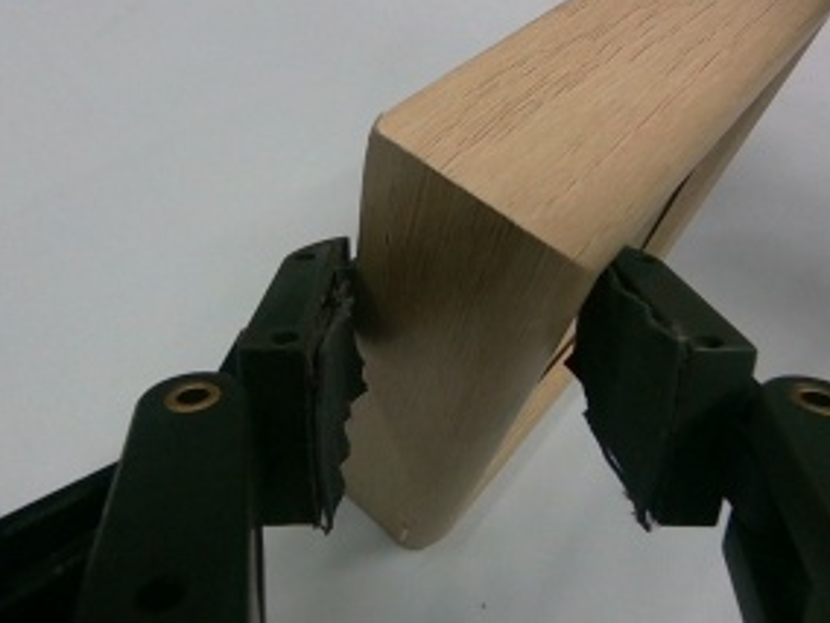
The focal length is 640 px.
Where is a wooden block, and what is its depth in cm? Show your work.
Pixel: (547, 162)
Opposite edges: (425, 87), (627, 242)
Size in pixels = sqrt((627 - 425)^2 + (242 - 87)^2) = 255 px
Real size: about 3.5 cm
Distance from the camera = focal length * real size / size in pixels = 640 * 3.5 / 255 = 8.8 cm
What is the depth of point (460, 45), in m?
0.31
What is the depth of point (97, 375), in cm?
18.1
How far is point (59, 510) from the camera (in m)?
0.07
